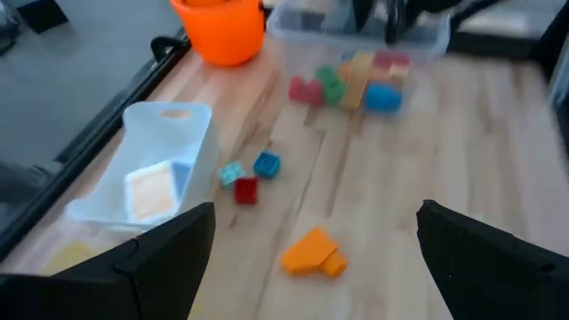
Input: aim check on the blue brick at (268, 164), tolerance 4.8 cm
Output: No.
Input: For this image, determine the depth of the blue brick at (268, 164). In centimeters, please. Tell me briefly.
Output: Approximately 43.5 cm.
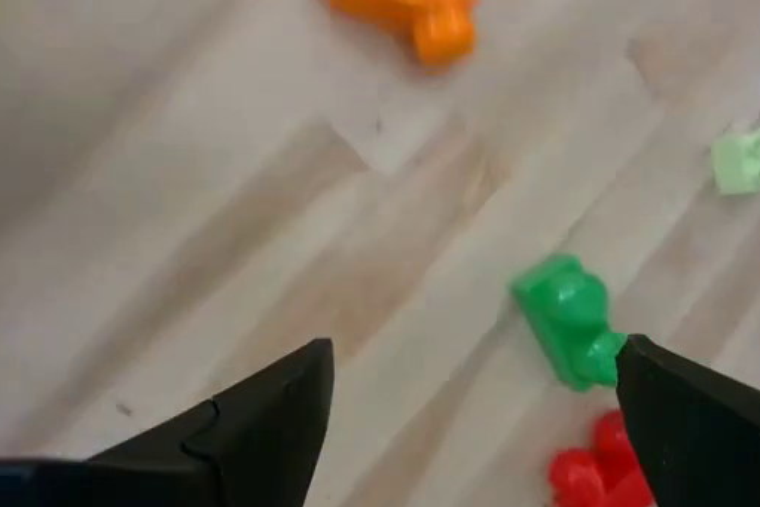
Input: For this image, determine the depth of the small bright-green studded plastic brick at (750, 155). In centimeters, please. Tell me briefly.
Output: Approximately 25.8 cm.
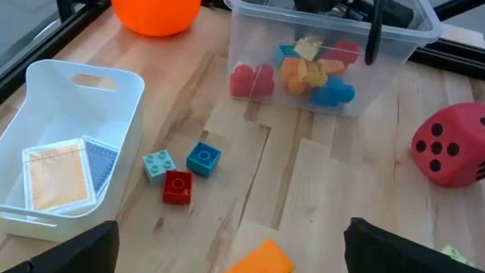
Input: For this image, determine the depth of the red die at (462, 139). In centimeters, please. Tell me briefly.
Output: Approximately 36.9 cm.
